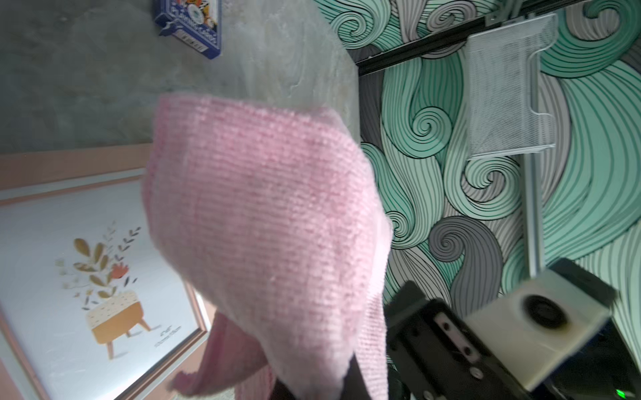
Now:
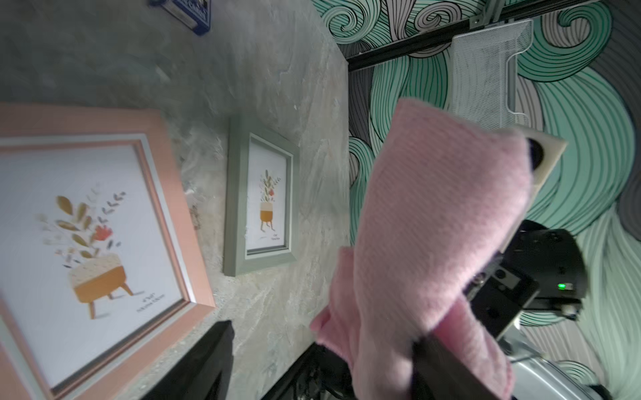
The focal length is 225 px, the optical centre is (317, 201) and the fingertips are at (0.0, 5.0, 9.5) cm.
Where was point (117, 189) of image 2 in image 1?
[132, 225]
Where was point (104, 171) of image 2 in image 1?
[119, 208]
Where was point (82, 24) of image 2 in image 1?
[96, 61]
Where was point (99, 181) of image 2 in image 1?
[115, 220]
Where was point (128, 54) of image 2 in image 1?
[140, 86]
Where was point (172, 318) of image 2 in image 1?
[189, 350]
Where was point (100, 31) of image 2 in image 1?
[114, 67]
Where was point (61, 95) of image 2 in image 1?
[77, 135]
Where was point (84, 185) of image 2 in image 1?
[100, 225]
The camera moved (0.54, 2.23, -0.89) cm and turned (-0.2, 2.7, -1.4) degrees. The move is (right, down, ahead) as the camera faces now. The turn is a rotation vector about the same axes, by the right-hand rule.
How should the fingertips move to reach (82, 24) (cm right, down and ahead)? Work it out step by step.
In image 1: (96, 61)
Lens distortion: small
With the camera's turn undone = (96, 61) rotated by (0.2, -2.7, 1.4) degrees = (77, 47)
Parallax in y = 47 - 24 = 23 px
Pixels from centre = 47 - 201 = -154 px
Depth = (focal length · move down - pixels from centre · move ahead) / parallax = (225 · 2.23 - (-154) · (-0.89)) / 23 = (501.75 - 137.06) / 23 = 364.69 / 23 = 15.9 cm
Right of the camera ≈ -16.7 cm
Down from the camera ≈ -11.8 cm
Offset = (right, down, depth) - fingertips = (-16.7, -11.8, 15.9) - (0.0, 5.0, 9.5) = (-16.7, -16.8, 6.4) cm
Between the fingers? no
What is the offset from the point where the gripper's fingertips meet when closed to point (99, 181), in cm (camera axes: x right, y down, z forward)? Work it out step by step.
In image 1: (115, 220)
Lens distortion: small, but non-square pixels can throw off triangulation
Depth by eye ≈ 17.1 cm
Right of the camera = (x - centre x) · depth / focal length = (99 - 317) · 17.1 / 225 = -16.6 cm
Down from the camera = (y - centre y) · depth / focal length = (181 - 201) · 17.1 / 225 = -1.5 cm
Offset = (right, down, depth) - fingertips = (-16.6, -1.5, 17.1) - (0.0, 5.0, 9.5) = (-16.6, -6.5, 7.6) cm
Between the fingers? no
